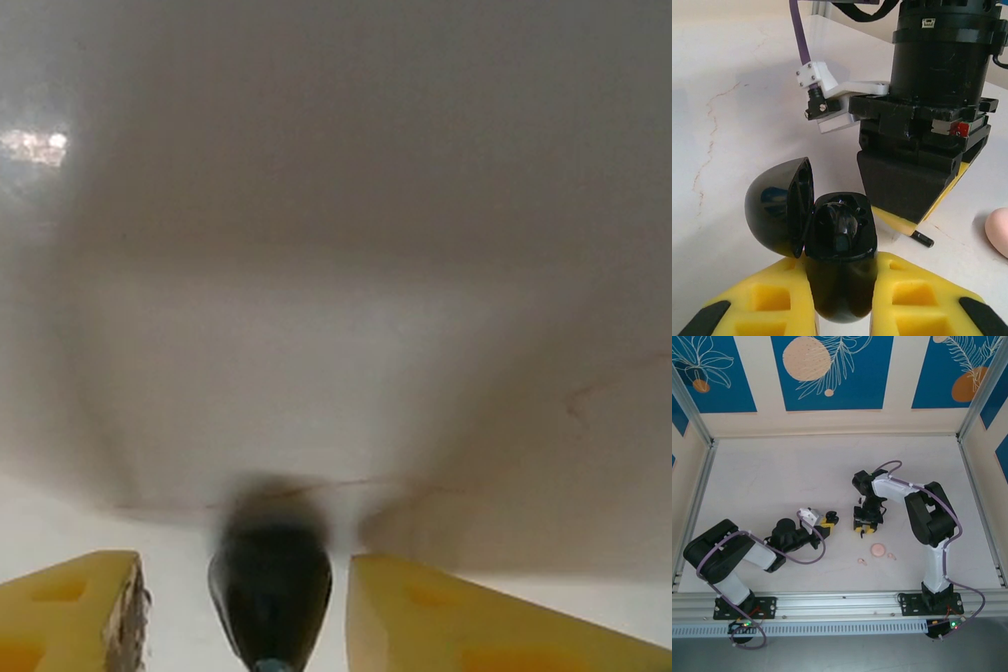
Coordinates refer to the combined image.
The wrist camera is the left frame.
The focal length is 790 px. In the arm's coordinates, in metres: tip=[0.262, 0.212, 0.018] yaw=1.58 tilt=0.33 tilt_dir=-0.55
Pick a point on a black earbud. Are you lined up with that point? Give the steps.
Black earbud: at (272, 596)
Spot straight below the gripper: (245, 586)
Error right in the image ~ 0.003 m
Error up in the image ~ 0.006 m
Image right, in the arm's axes = (cos(yaw), sin(yaw)) = (cos(1.58), sin(1.58)) = (-0.009, 1.000)
Image up, in the arm's axes = (-sin(yaw), cos(yaw)) = (-1.000, -0.009)
Move = error right * image right + error up * image up = 0.003 * (-0.009, 1.000) + 0.006 * (-1.000, -0.009) = (-0.006, 0.003) m
Target = tip + move = (0.262, 0.212) + (-0.006, 0.003) = (0.256, 0.215) m
Length of the move = sqrt((-0.006)**2 + 0.003**2) = 0.007 m
Lined up (within 0.02 m)? 0.007 < 0.02, so yes
